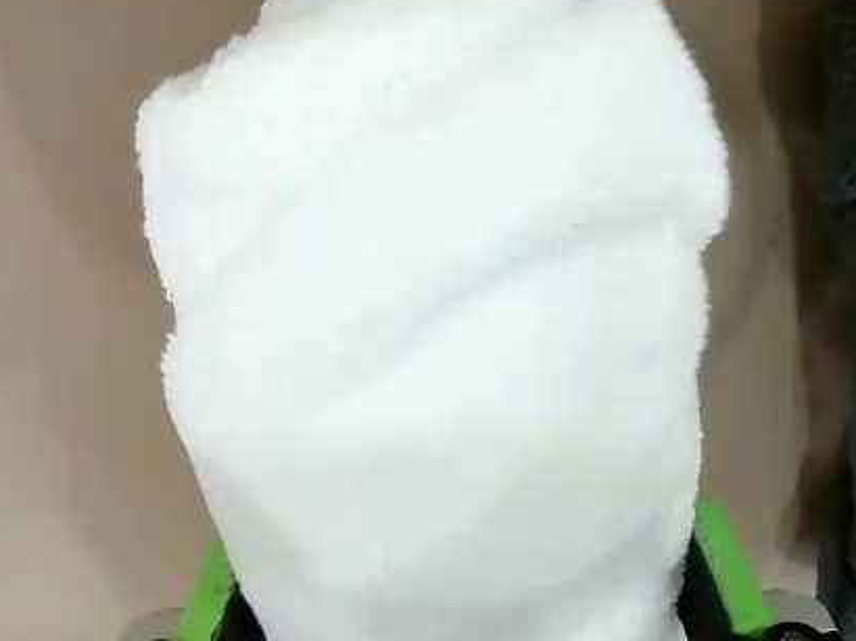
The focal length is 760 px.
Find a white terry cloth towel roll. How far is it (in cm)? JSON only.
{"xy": [435, 193], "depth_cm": 7.6}
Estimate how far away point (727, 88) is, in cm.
15.8
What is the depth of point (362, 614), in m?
0.09
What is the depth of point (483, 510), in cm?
9.0
